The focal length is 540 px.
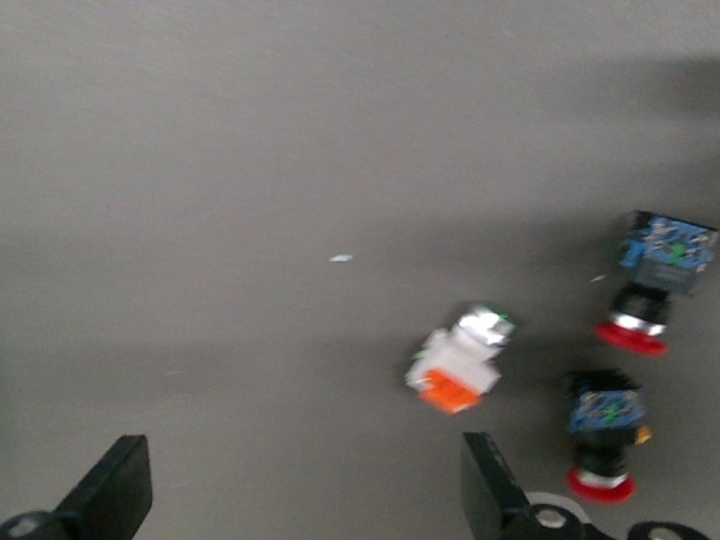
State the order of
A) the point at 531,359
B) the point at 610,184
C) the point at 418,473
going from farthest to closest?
the point at 418,473 > the point at 531,359 > the point at 610,184

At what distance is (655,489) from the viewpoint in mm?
370

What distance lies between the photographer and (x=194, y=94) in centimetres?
29.5

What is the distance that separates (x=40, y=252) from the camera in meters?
0.319

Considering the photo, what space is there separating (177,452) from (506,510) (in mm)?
298

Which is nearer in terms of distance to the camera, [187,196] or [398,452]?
[187,196]

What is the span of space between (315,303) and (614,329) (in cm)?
17.4

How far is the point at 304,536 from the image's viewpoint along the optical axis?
379 mm

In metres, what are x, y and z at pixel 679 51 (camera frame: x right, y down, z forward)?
(0.172, -0.118, 0.292)

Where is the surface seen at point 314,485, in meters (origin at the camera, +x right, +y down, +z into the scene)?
(-0.032, 0.148, 0.367)

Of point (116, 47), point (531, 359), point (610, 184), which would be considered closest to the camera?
point (116, 47)

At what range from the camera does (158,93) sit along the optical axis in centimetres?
29.5

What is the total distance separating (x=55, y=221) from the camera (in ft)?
1.031

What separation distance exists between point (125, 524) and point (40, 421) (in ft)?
0.892

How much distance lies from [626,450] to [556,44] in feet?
0.859

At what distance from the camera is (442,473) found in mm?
365

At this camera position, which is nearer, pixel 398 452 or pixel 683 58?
pixel 683 58

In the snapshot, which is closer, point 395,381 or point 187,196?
point 187,196

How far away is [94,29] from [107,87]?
31 millimetres

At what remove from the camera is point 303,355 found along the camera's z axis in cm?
34.0

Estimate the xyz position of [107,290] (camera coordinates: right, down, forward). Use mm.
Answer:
(-157, 13, 326)

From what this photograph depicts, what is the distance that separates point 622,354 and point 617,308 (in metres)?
0.049

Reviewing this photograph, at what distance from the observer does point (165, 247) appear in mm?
320
